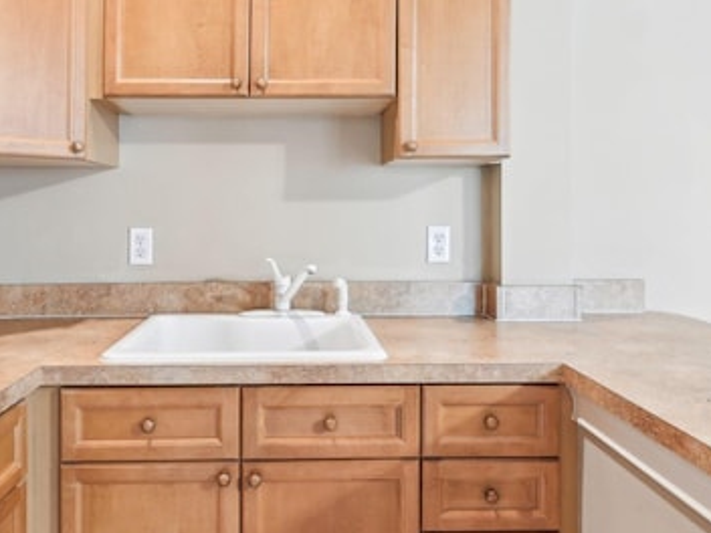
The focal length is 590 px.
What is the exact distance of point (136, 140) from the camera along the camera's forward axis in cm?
190

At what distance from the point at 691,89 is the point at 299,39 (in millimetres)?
1391

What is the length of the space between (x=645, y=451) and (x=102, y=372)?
3.76 ft

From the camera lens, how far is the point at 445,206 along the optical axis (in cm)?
207

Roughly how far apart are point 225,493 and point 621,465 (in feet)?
2.81

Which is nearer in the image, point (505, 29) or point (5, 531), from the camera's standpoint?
point (5, 531)

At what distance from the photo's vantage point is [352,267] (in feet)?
6.69

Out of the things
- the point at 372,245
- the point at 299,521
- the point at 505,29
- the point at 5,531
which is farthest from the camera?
the point at 372,245

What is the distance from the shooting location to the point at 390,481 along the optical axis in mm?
1471

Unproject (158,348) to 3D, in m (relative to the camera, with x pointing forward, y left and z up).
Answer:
(1.79, 0.61, -0.25)

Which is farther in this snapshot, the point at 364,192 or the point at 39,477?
the point at 364,192

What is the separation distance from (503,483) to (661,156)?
4.24 feet

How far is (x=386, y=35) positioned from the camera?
168cm

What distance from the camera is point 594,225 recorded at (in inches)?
84.2

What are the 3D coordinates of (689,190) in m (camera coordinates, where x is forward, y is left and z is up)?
(2.17, -1.13, 0.27)

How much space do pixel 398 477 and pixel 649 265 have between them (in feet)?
4.08

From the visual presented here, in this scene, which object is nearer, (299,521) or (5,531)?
(5,531)

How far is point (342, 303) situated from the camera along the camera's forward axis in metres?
1.90

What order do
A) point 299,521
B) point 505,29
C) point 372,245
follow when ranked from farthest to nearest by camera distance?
1. point 372,245
2. point 505,29
3. point 299,521

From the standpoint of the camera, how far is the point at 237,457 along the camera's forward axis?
141cm

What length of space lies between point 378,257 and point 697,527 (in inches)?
46.4

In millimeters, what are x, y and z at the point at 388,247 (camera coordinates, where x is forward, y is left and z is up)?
(2053, -104, 71)

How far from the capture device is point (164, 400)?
4.53 ft
